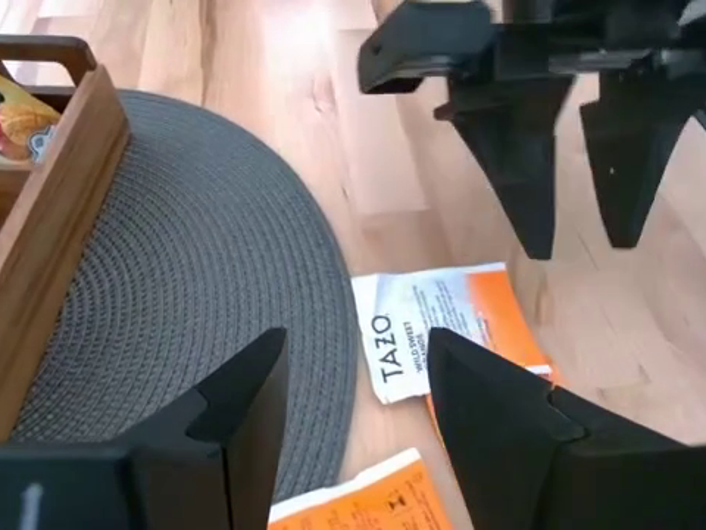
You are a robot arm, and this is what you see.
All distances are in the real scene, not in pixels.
Input: Please compute the straight-line distance between point <312, 433> and point <122, 130>.
Output: About 21.5 cm.
Input: Looking at this photo, what's the depth of point <440, 421>?
Output: About 9.8 cm.
Input: Along the viewing direction, how far away is point <122, 130>?
Output: About 28.4 cm.
Input: Tell me which of point <312, 433> and point <672, 211> is more distant from the lens.
Output: Point <672, 211>.
Input: I want to know how far point <253, 202> is from point <672, 211>.
Output: About 24.7 cm.
Input: Depth estimate for point <190, 96>, please.
Output: About 32.8 cm.
